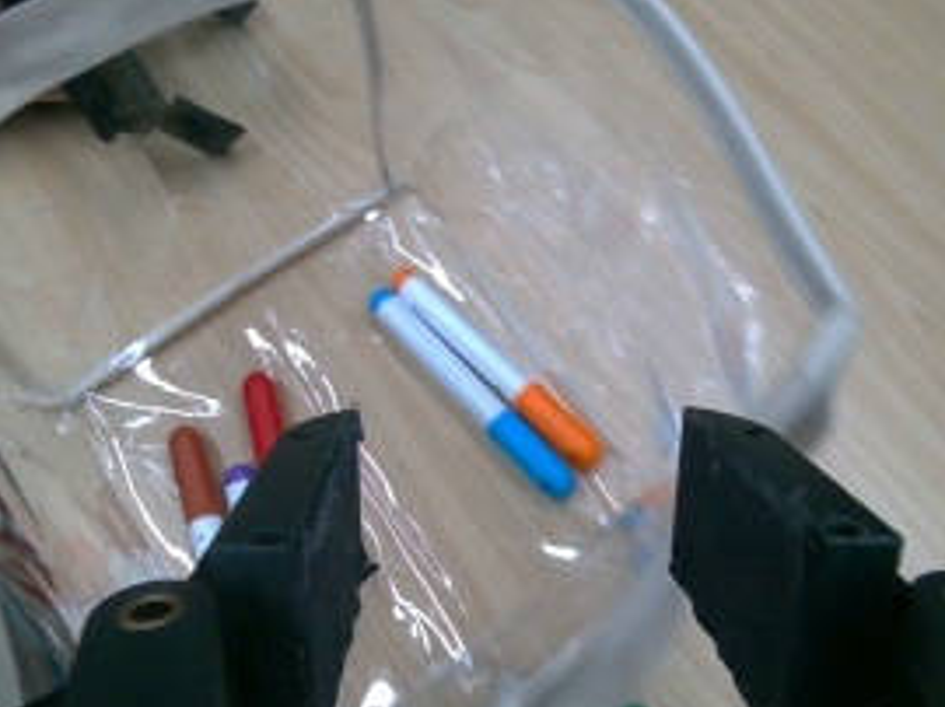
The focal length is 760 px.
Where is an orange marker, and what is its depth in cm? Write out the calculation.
Pixel: (523, 390)
Edge pixels: (395, 272), (597, 461)
Size in the image = √((597 - 395)² + (461 - 272)²) = 277 px
Actual size ≈ 13.4 cm
Distance from the camera = focal length · actual size / size in the image = 760 · 13.4 / 277 = 36.8 cm
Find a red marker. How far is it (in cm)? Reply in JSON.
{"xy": [260, 390], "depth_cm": 35.4}
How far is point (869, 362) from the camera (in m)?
0.368
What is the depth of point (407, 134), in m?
0.419
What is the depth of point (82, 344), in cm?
37.7
